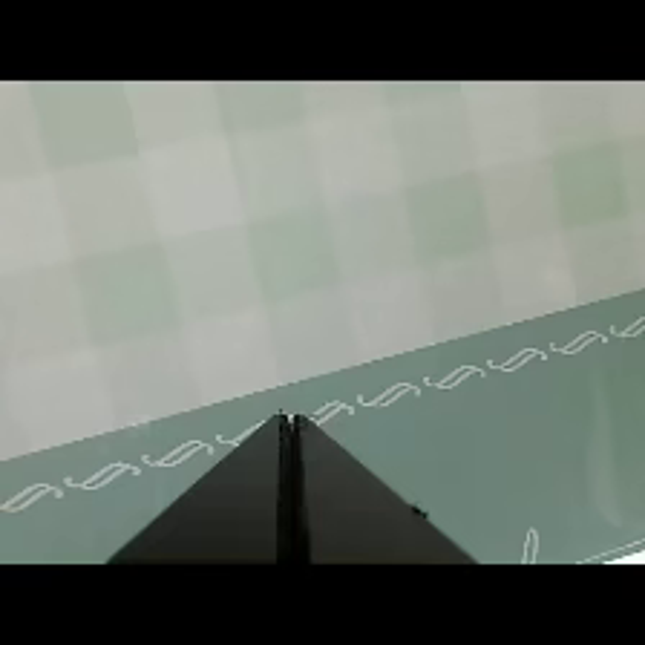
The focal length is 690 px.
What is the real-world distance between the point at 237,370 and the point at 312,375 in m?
0.04

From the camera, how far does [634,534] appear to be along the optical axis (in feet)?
1.23

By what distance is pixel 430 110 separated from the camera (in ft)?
1.10

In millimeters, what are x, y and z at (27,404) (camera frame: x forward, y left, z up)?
(306, 121, -31)

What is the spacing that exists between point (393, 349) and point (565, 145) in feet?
0.45

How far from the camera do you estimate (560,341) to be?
0.36 metres

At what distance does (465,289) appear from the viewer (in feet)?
1.13

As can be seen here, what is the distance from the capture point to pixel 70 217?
30.5 centimetres

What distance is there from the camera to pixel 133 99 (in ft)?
1.01

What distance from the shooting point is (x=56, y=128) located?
30.1cm

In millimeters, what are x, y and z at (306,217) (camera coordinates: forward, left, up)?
(326, -3, 55)

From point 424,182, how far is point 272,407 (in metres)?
0.13

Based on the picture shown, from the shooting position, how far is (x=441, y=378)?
1.136 feet

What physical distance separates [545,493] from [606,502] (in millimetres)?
36

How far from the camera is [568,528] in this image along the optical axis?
0.37 meters

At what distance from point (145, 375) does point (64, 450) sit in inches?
1.92

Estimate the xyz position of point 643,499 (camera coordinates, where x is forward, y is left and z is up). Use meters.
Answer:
(0.374, -0.185, -0.090)

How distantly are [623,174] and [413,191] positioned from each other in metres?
0.12
